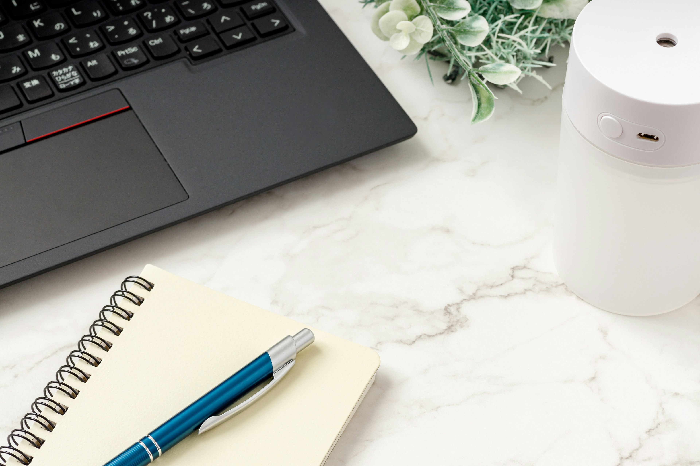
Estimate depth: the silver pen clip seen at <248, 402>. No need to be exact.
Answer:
The estimated depth of the silver pen clip seen at <248, 402> from the camera is 0.34 m.
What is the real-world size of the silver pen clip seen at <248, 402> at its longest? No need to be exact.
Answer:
The physical length of the silver pen clip seen at <248, 402> comes to roughly 0.04 m.
